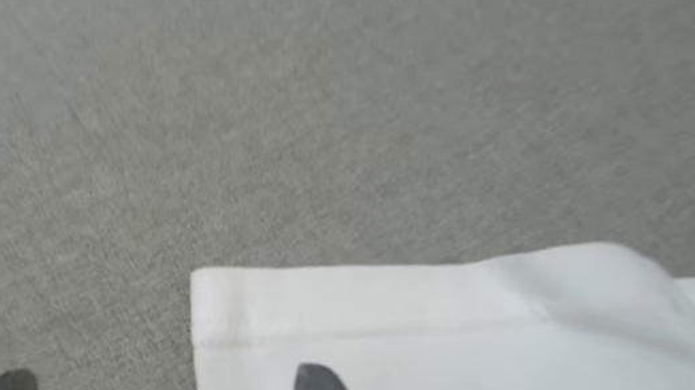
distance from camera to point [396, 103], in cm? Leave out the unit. 19.0
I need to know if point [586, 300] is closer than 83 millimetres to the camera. no
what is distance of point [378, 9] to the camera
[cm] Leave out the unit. 21.0
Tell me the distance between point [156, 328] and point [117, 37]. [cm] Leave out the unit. 8.9
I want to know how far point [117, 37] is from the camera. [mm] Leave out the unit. 184
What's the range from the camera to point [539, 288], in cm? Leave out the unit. 16.4
